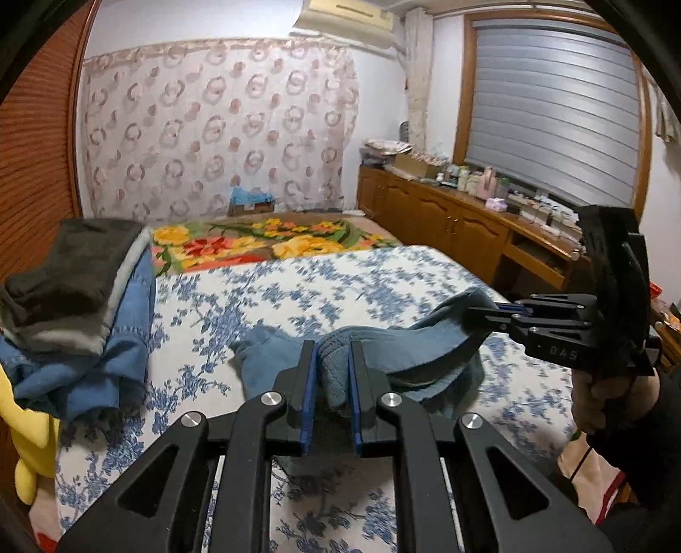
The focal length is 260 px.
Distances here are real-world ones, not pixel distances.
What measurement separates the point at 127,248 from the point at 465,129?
2263mm

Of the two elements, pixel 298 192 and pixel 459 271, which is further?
pixel 298 192

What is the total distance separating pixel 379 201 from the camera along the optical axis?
7.053 feet

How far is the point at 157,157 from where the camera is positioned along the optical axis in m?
1.449

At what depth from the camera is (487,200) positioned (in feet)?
4.513

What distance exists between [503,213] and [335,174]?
1.440 metres

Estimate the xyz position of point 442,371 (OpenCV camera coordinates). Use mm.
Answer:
(68, 52, 149)

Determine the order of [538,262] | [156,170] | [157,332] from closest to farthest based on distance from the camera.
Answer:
[157,332]
[538,262]
[156,170]

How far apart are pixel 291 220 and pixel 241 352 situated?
1.299 meters

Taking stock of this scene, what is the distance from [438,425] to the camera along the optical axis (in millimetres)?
67

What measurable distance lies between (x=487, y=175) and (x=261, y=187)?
1.715 metres

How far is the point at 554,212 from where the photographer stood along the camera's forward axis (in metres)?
1.173

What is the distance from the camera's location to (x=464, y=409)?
23.0 cm

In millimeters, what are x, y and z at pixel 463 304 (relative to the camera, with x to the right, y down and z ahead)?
(91, 12, 169)

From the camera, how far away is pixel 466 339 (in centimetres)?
15.6

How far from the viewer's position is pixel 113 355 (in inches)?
6.35

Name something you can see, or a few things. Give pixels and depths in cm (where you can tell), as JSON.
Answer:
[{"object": "grey roller blind", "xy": [553, 115]}, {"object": "low wooden cabinet", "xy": [451, 226], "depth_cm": 154.1}, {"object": "bright flowered blanket", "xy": [256, 243], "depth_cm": 117.2}]

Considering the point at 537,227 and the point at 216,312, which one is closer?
the point at 216,312
